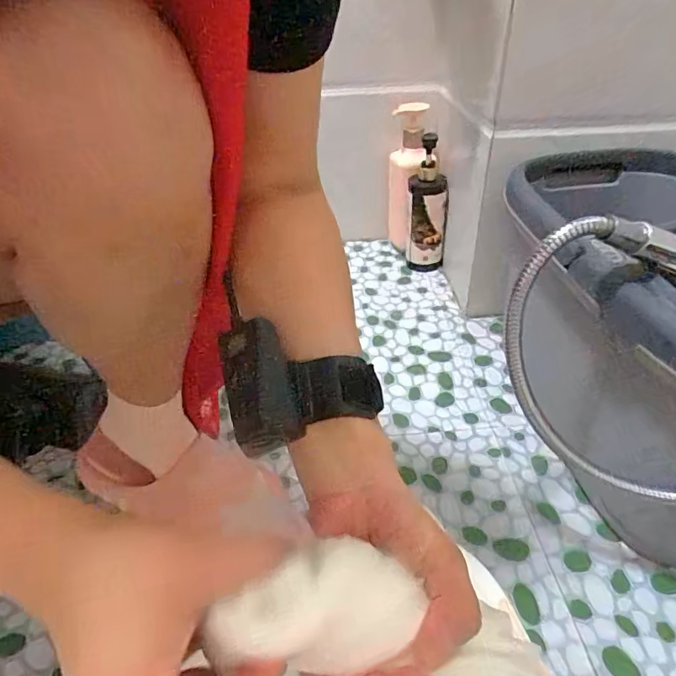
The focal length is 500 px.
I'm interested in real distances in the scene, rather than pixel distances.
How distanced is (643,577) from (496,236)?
44.5cm

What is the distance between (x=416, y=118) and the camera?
2.762ft

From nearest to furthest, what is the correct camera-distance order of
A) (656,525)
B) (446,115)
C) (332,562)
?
(332,562)
(656,525)
(446,115)

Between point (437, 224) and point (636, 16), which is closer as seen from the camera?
point (636, 16)

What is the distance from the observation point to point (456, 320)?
79.4 centimetres

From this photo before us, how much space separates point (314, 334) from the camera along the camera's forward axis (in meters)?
0.292

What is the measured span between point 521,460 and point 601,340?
206mm

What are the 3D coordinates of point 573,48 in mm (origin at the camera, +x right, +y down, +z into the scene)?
(330, -405, 694)

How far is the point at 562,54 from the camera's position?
0.701 meters

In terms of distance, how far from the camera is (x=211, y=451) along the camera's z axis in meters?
0.510

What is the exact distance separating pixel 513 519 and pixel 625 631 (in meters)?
0.129

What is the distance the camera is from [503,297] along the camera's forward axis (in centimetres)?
71.0

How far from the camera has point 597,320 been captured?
428 mm

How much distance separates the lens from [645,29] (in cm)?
62.8

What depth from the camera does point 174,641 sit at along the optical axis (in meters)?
0.170

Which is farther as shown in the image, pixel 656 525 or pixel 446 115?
pixel 446 115

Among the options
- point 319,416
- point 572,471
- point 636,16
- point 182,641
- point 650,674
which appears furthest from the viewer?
point 636,16

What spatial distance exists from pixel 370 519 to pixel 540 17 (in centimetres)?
78.6

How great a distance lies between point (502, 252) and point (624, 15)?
33.3 centimetres

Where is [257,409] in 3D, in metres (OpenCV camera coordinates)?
(-0.041, 0.036, 0.252)

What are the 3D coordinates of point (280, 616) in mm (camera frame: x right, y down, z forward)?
(-20, 99, 176)

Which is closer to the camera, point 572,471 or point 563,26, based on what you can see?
point 572,471

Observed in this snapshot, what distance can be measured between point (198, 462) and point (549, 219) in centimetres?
44.0
